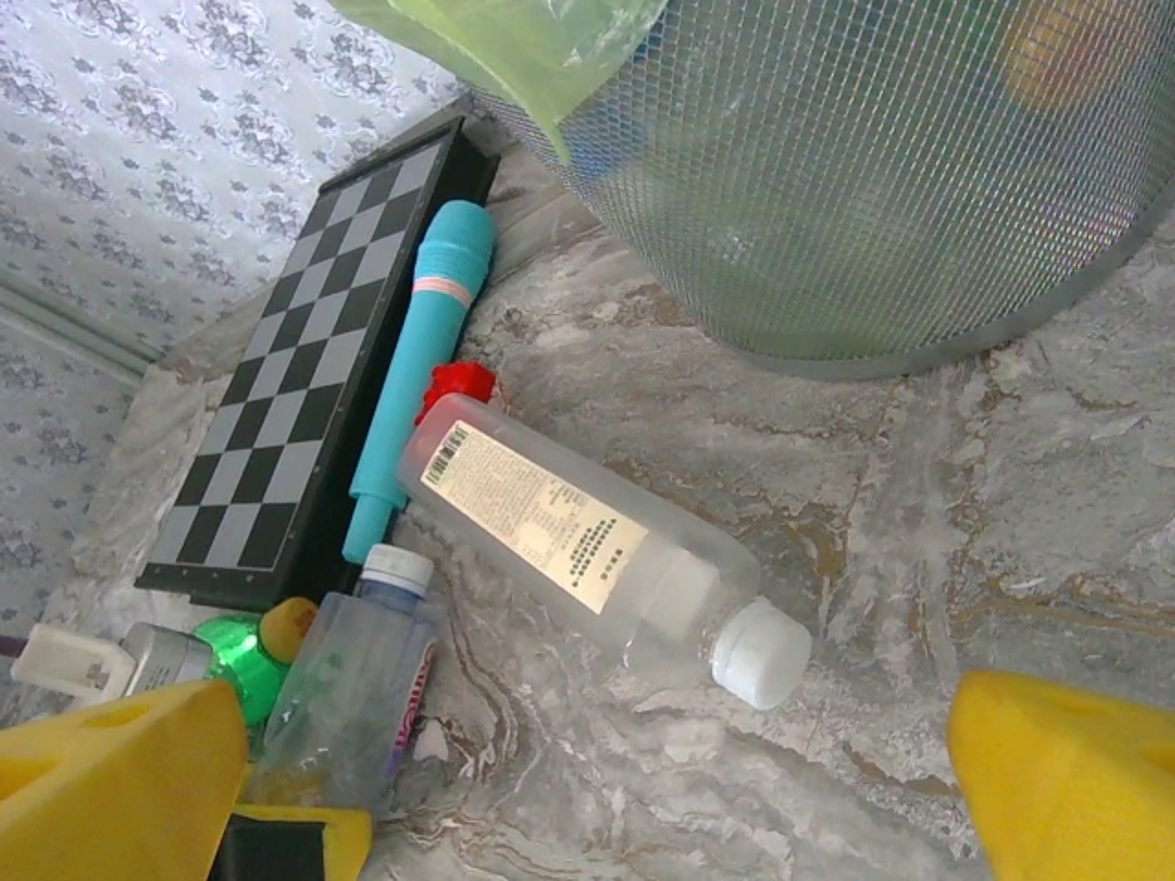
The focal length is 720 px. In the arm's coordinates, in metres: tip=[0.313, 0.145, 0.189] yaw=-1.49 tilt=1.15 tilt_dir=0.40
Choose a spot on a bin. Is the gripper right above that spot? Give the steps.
Bin: at (863, 200)
Going straight down, the gripper lands at: (931, 830)
Error right in the picture ~ 0.046 m, ignoring height (the point only appears left of the landing spot because of the viewpoint)
Error up in the picture ~ 0.140 m
Picture right, in the arm's axes = (cos(yaw), sin(yaw)) = (cos(-1.49), sin(-1.49)) = (0.081, -0.997)
Picture up, in the arm's axes = (-sin(yaw), cos(yaw)) = (0.997, 0.081)
Move = error right * picture right + error up * picture up = 0.046 * (0.081, -0.997) + 0.140 * (0.997, 0.081) = (0.143, -0.035) m
Target = tip + move = (0.313, 0.145) + (0.143, -0.035) = (0.456, 0.110) m
Length of the move = sqrt(0.143**2 + (-0.035)**2) = 0.147 m
Lined up (within 0.02 m)? 0.147 >= 0.02, so no
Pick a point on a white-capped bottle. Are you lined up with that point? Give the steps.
White-capped bottle: at (588, 542)
Going straight down, the gripper lands at: (931, 830)
Error right in the picture ~ -0.077 m
Error up in the picture ~ 0.092 m
Picture right, in the arm's axes = (cos(yaw), sin(yaw)) = (cos(-1.49), sin(-1.49)) = (0.081, -0.997)
Picture up, in the arm's axes = (-sin(yaw), cos(yaw)) = (0.997, 0.081)
Move = error right * picture right + error up * picture up = -0.077 * (0.081, -0.997) + 0.092 * (0.997, 0.081) = (0.085, 0.084) m
Target = tip + move = (0.313, 0.145) + (0.085, 0.084) = (0.398, 0.229) m
Length of the move = sqrt(0.085**2 + 0.084**2) = 0.120 m
Lined up (within 0.02 m)? 0.120 >= 0.02, so no
